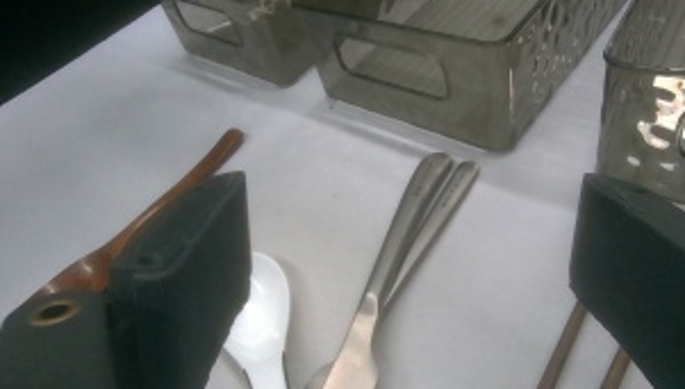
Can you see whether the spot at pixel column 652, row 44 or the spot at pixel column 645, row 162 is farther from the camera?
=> spot at pixel column 652, row 44
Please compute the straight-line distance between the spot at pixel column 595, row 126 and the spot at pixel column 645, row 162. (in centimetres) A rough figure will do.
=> 6
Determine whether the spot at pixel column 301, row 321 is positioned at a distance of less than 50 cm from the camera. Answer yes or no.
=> Yes.
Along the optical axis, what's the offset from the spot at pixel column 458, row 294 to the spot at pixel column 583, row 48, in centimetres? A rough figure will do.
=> 8
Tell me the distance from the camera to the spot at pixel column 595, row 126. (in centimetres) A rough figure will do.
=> 28
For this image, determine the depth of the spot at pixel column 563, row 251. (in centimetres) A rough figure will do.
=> 23
